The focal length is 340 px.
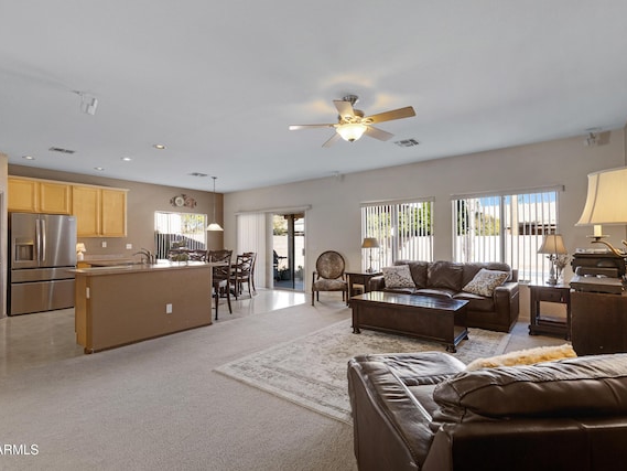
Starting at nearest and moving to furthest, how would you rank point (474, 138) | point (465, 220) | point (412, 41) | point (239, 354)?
point (412, 41), point (239, 354), point (474, 138), point (465, 220)

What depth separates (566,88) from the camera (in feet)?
10.3

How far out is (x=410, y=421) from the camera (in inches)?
45.8

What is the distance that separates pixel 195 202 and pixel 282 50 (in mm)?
7025

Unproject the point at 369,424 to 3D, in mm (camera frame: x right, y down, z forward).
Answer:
(238, 798, 1431)

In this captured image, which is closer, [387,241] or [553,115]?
[553,115]

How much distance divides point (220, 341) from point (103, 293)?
139 cm

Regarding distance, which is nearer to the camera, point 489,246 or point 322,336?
point 322,336

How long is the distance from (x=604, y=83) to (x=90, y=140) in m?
5.86

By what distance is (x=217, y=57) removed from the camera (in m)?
2.57

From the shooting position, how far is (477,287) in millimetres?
4653

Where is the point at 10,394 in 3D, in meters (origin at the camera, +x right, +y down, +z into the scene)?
(-2.41, 1.26, 2.68)

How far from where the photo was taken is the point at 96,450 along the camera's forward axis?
199 cm

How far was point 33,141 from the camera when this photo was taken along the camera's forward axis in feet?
15.2

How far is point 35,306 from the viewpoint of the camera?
5.70 metres

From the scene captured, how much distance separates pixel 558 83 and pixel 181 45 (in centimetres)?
318

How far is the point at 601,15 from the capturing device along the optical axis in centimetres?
212

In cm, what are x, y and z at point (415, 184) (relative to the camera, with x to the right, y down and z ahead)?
(184, -91, 608)

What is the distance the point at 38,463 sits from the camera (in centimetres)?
188

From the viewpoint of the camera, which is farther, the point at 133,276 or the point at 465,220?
the point at 465,220

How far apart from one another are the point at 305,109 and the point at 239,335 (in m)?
2.81

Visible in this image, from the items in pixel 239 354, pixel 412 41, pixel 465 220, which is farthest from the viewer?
pixel 465 220

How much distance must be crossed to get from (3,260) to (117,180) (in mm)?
2630
